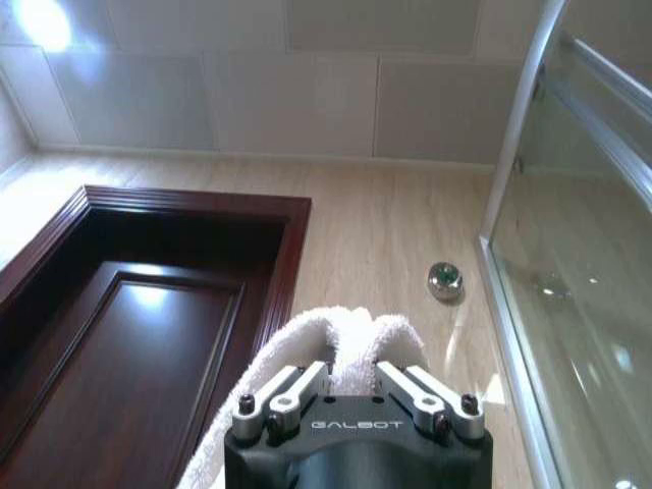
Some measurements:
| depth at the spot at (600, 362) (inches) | 21 |
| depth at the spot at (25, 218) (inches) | 44 |
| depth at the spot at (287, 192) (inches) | 46 |
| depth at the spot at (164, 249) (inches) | 45 |
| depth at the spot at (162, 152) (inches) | 53 |
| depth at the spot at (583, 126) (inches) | 22 |
